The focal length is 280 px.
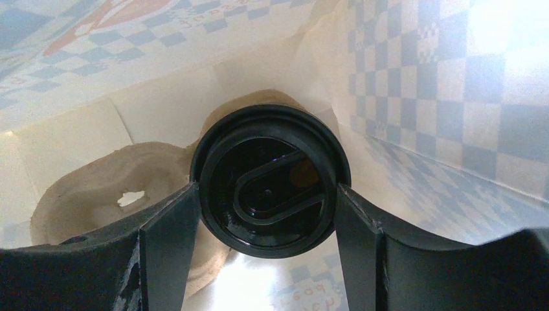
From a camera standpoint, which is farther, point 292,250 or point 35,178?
point 35,178

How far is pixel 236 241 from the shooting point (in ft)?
0.482

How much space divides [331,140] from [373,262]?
0.077 m

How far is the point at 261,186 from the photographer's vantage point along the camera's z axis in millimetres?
147

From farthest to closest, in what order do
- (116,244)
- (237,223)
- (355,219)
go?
(237,223) → (355,219) → (116,244)

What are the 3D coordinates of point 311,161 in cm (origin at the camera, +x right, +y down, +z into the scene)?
(1.6, 0.4, 14.1)

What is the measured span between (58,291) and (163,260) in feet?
0.139

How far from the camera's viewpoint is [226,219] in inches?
5.75

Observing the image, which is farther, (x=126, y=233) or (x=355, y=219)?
(x=355, y=219)

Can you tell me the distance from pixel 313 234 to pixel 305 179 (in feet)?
0.095

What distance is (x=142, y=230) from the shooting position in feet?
0.273

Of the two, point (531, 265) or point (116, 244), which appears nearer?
point (531, 265)

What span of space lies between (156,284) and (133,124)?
0.678 feet

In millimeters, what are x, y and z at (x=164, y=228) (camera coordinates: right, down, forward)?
(-39, 25, 95)

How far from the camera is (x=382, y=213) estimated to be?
0.100 meters

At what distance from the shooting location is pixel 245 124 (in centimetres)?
14.2

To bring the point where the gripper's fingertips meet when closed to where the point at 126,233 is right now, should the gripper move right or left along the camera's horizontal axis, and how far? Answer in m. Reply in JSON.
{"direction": "left", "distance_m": 0.037}

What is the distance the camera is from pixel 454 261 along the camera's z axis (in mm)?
46

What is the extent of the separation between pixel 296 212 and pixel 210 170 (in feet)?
0.158

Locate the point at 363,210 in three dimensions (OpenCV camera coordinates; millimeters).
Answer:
(30, 20, 100)

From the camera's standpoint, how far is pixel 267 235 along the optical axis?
15.0 cm

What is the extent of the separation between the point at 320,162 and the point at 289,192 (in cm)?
2.4

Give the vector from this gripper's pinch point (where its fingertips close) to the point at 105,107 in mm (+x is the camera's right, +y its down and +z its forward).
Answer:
(-153, -62, 105)

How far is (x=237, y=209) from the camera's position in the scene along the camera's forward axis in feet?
0.477

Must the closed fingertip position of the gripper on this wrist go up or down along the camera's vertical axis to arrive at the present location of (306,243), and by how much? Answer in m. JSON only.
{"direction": "down", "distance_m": 0.029}

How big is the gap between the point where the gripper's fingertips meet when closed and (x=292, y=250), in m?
0.035

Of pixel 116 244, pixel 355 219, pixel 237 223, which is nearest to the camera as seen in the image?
pixel 116 244
